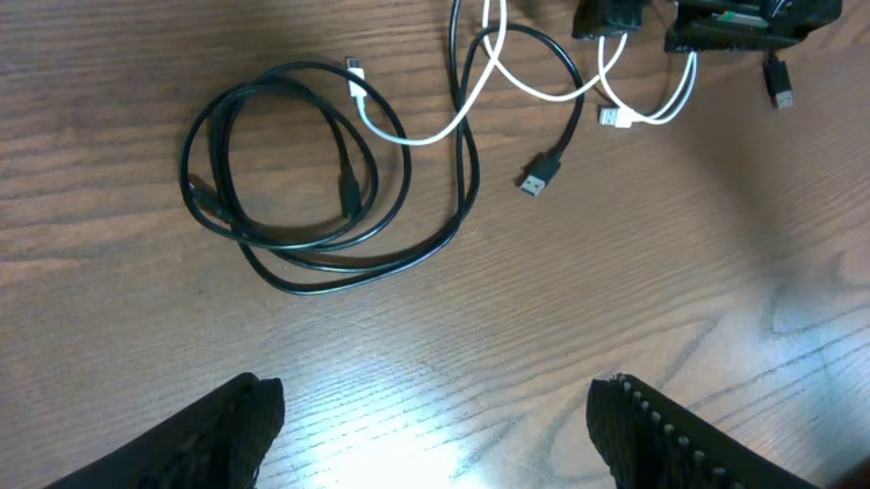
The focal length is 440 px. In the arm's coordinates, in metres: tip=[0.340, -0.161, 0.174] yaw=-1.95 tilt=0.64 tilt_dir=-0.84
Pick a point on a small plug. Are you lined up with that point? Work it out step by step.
Small plug: at (545, 167)
Spot straight below the gripper: (342, 329)
Error right in the image ≈ 0.133 m
Error up in the image ≈ 0.109 m
Image right, in the arm's axes = (cos(yaw), sin(yaw)) = (cos(-1.95), sin(-1.95)) = (-0.370, -0.929)
Image up, in the arm's axes = (-sin(yaw), cos(yaw)) = (0.929, -0.370)
Move = error right × image right + error up × image up = 0.133 × (-0.370, -0.929) + 0.109 × (0.929, -0.370) = (0.052, -0.164) m
Target = tip + move = (0.340, -0.161) + (0.052, -0.164) = (0.392, -0.325) m
Length of the move = √(0.052² + (-0.164)²) = 0.172 m
Lined up (within 0.02 m)? 0.172 ≥ 0.02, so no
